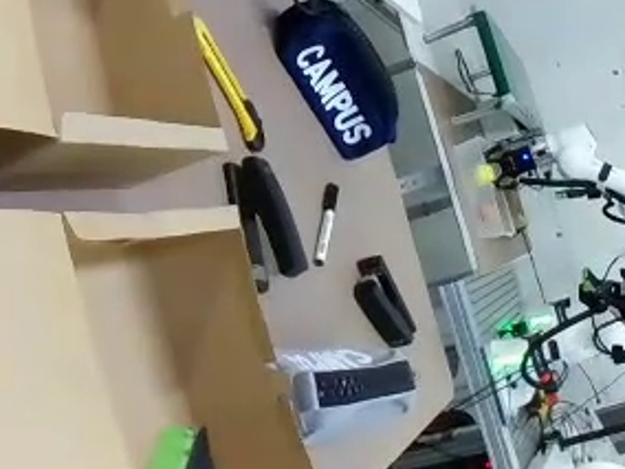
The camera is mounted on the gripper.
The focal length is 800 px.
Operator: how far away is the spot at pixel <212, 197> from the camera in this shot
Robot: 68.9 cm
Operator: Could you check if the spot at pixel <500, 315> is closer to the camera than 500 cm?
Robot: yes
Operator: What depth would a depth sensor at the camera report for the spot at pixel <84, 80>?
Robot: 56.3 cm
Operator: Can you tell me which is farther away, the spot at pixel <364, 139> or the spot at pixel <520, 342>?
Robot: the spot at pixel <520, 342>
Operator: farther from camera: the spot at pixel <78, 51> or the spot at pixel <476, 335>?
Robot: the spot at pixel <476, 335>
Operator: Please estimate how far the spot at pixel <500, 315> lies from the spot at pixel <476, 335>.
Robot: 38.4 cm
